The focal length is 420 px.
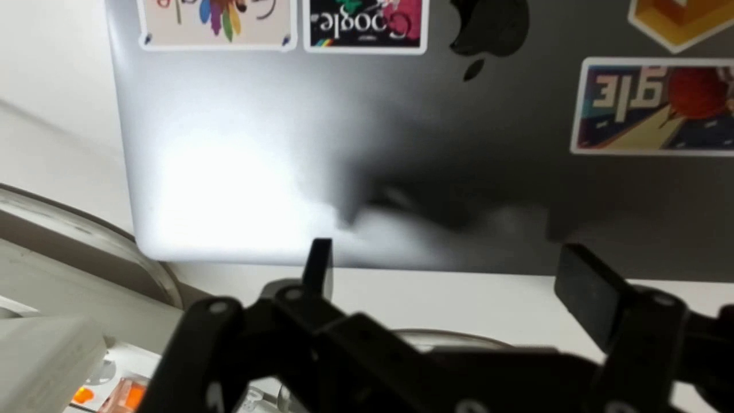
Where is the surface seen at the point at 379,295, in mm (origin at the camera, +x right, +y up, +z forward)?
(6, -56, 269)

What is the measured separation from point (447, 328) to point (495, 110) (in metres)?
0.164

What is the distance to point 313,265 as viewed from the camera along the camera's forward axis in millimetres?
133

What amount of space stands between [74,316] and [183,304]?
66 millimetres

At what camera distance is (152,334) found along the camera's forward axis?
0.794 feet

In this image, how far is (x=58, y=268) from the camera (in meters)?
0.252

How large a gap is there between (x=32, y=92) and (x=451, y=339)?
28.0 cm

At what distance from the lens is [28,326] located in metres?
0.210

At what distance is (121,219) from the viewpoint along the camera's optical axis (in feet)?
0.819

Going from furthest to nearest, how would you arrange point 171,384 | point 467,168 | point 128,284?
1. point 128,284
2. point 467,168
3. point 171,384

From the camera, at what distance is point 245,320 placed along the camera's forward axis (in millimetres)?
110

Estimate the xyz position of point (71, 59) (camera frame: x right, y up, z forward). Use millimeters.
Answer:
(-147, 73, 207)

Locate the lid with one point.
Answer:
(241, 115)

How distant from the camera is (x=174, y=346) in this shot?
9.3 cm

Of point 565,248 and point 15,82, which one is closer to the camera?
point 565,248

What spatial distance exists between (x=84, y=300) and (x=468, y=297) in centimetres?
22.7

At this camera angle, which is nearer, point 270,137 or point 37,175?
point 270,137

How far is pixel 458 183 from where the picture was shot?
0.182 meters
